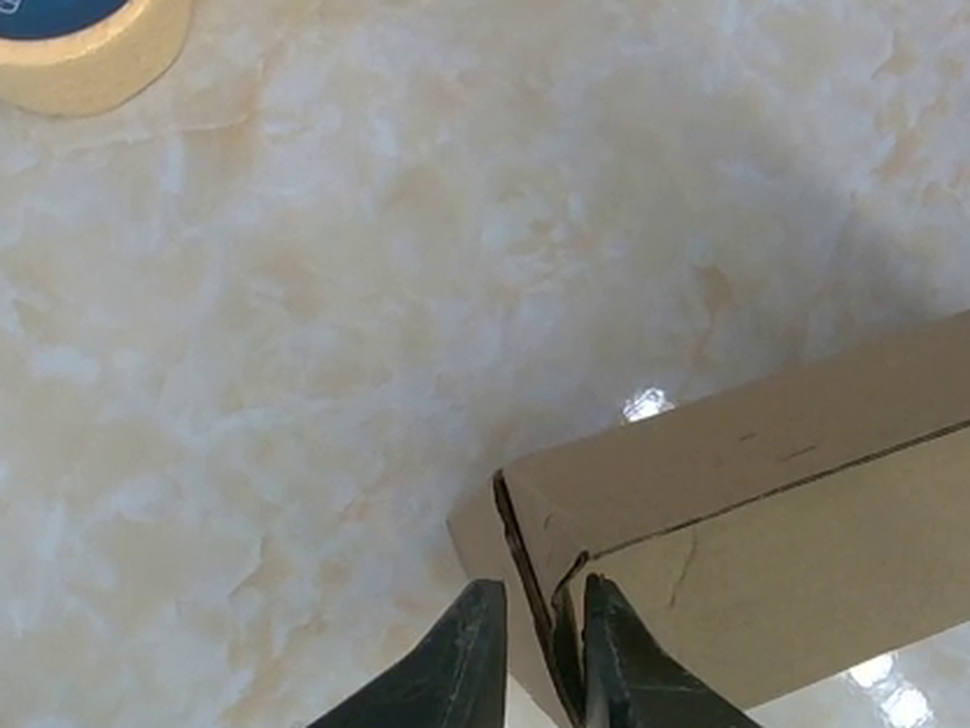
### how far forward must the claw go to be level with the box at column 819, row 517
For the fingertips to be even with the box at column 819, row 517, the arm must advance 2.9 cm.

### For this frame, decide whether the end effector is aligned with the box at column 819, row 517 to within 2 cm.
no

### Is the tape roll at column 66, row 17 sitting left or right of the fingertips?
Compared with the jaws, the tape roll at column 66, row 17 is off to the left.

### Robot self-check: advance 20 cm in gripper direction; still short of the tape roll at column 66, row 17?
yes

